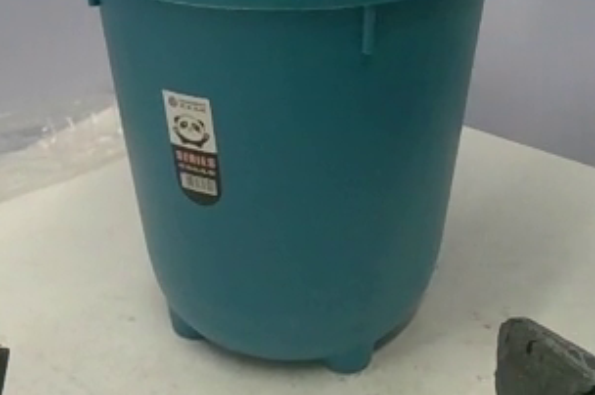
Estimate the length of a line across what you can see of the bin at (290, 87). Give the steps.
True size ~ 20.3 cm
Opposite edges: (111, 69), (457, 145)
Size in the image = sqrt((457 - 111)**2 + (145 - 69)**2) = 354 px
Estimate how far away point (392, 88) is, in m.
0.43
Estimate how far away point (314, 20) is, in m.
0.38
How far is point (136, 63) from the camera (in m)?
0.44
